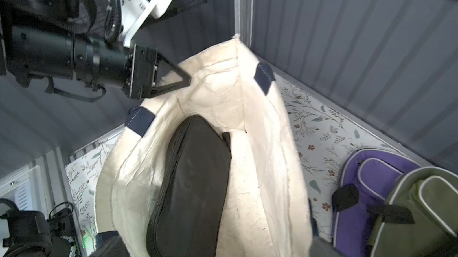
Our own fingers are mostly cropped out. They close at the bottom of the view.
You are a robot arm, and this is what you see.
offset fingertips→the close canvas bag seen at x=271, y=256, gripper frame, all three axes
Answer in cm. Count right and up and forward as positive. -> 9.9, -26.6, 17.8
